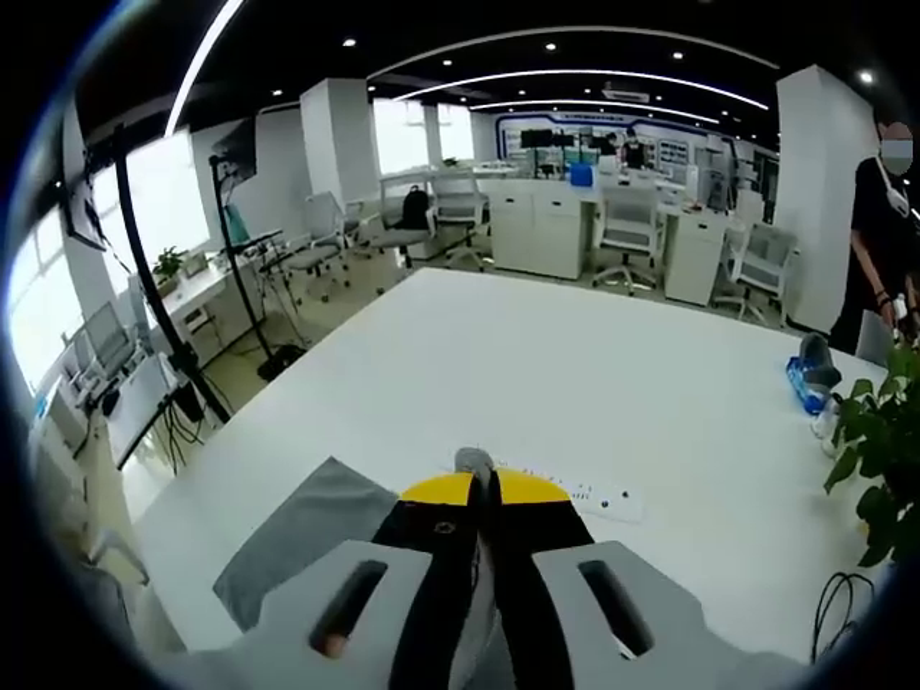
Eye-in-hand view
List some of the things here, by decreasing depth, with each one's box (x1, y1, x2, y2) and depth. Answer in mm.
- computer monitor: [552, 134, 575, 147], 4691 mm
- computer monitor: [520, 129, 553, 148], 4579 mm
- white office chair: [280, 193, 351, 302], 2610 mm
- white office chair: [431, 168, 487, 272], 2534 mm
- black backpack: [397, 185, 430, 230], 2454 mm
- white cabinet: [487, 180, 594, 280], 2413 mm
- white office chair: [592, 185, 661, 295], 2027 mm
- white cabinet: [664, 214, 727, 306], 1861 mm
- black tripod stand: [208, 155, 305, 381], 1731 mm
- gray cloth: [213, 457, 397, 631], 356 mm
- white power strip: [493, 459, 644, 523], 337 mm

